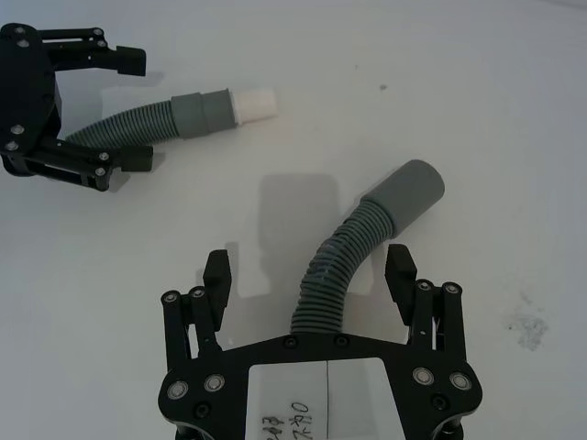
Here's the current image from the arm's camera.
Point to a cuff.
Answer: (x=413, y=194)
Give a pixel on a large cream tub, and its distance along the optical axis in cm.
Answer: large cream tub not found
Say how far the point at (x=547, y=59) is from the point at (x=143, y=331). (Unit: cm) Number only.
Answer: 31.1
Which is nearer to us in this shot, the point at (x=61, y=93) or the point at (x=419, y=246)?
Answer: point at (x=419, y=246)
